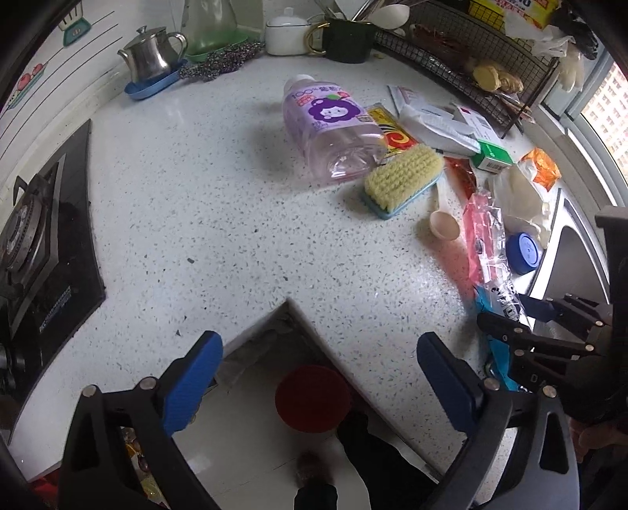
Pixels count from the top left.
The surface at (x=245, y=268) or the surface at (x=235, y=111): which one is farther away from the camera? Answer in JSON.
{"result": "surface at (x=235, y=111)"}
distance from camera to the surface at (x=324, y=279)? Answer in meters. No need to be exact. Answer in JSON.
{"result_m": 0.18}
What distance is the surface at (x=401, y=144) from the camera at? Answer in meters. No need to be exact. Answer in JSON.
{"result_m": 0.22}
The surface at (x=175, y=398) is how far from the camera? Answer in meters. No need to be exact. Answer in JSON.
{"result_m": 0.07}
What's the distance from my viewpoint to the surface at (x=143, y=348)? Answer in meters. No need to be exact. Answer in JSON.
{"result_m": 0.15}
